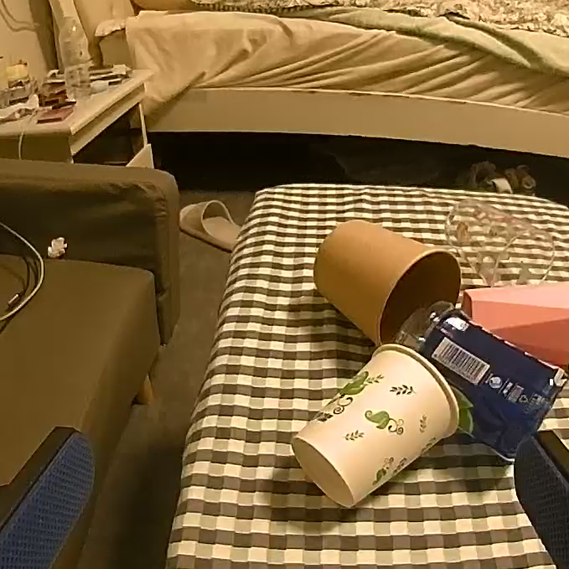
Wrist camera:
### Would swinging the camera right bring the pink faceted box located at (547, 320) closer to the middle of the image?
yes

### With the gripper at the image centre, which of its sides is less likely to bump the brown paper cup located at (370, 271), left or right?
left

